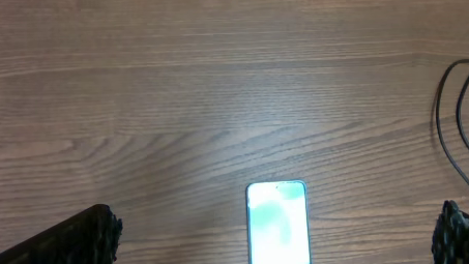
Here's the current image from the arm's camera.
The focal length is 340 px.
Operator: Compute the distance from the fingertips to the phone. Tell me briefly.
Robot: Around 13.7 in to the phone.
